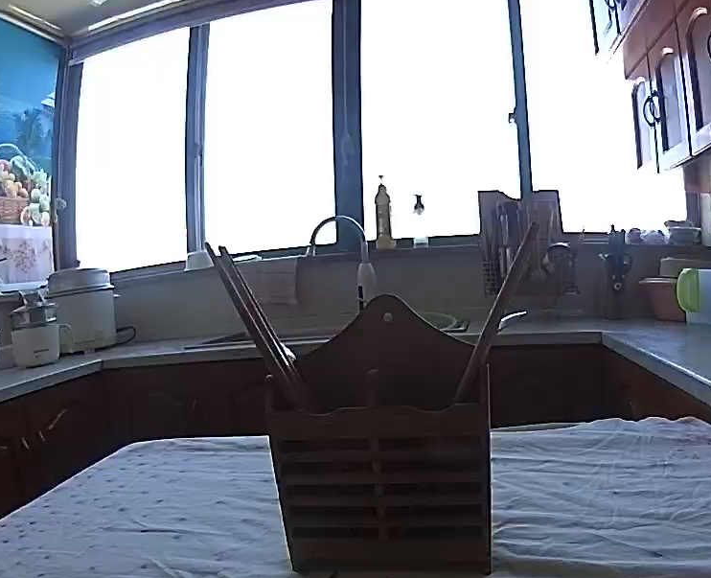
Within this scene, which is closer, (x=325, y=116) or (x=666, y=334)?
(x=666, y=334)

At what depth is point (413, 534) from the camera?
1.114 feet

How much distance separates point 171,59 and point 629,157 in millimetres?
1806

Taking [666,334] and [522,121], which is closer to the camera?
[666,334]

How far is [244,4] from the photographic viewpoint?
7.039 ft

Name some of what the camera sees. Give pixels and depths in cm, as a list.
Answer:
- white flowered cloth (632, 528): 35.7 cm
- wooden slatted utensil holder (380, 461): 34.3 cm

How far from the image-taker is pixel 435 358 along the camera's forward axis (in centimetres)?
35.6

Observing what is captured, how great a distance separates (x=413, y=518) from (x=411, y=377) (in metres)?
0.09

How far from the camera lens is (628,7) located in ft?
4.59

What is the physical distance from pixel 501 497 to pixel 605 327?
3.369 ft

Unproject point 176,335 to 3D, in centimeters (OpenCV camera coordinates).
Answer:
(-64.4, 14.3, 205.4)

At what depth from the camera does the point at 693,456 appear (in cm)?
49.1

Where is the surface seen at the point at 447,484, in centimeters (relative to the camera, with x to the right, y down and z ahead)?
(5.4, 11.6, 33.5)

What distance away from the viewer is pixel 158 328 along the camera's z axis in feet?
6.76

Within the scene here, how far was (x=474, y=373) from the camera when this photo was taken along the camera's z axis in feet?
1.13

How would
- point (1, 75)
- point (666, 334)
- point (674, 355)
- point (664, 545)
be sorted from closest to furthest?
1. point (664, 545)
2. point (674, 355)
3. point (666, 334)
4. point (1, 75)

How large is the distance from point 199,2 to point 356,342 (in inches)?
89.86

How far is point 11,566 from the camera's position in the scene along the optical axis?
14.52 inches
